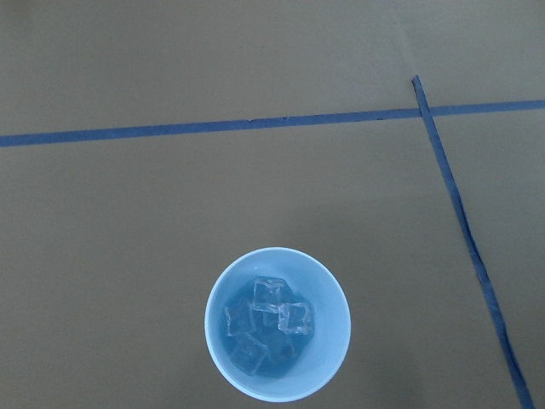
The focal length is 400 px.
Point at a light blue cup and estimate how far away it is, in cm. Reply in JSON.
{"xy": [309, 279], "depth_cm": 24.2}
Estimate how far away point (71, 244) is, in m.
0.29
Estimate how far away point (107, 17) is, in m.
0.37
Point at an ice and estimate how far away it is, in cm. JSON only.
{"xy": [294, 315], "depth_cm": 26.3}
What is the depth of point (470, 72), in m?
0.40
